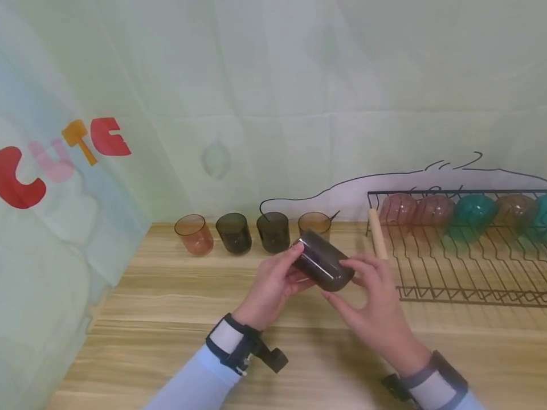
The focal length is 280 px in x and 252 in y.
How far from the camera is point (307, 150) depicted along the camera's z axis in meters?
0.579

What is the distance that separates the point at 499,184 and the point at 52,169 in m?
0.882

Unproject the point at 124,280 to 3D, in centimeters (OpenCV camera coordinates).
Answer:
(-34.7, 19.5, 64.9)

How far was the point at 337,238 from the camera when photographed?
0.710 m

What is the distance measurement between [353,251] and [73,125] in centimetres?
65.8

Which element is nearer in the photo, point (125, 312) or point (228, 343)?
point (228, 343)

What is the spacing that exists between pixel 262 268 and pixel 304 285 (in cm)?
8.8

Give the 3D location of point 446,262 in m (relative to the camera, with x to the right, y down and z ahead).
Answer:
(0.358, 0.133, 0.576)

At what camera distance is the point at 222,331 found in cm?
38.0

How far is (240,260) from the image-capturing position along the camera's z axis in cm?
67.5

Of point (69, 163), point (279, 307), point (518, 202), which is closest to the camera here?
point (279, 307)

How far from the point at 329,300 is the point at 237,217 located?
30.4 cm

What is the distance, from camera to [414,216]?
629 mm

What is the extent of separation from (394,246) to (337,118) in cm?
33.1

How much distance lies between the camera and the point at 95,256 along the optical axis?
22.84 inches

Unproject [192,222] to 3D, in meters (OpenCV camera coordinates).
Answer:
(-0.185, 0.045, 0.641)

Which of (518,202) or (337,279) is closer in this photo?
(337,279)

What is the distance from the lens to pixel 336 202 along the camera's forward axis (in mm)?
683

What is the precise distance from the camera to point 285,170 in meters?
0.621

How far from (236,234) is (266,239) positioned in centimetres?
7.4

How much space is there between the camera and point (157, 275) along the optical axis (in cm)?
65.5

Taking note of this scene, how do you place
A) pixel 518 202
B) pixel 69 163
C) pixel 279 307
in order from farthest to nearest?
pixel 518 202 → pixel 69 163 → pixel 279 307

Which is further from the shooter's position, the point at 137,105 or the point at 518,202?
the point at 518,202
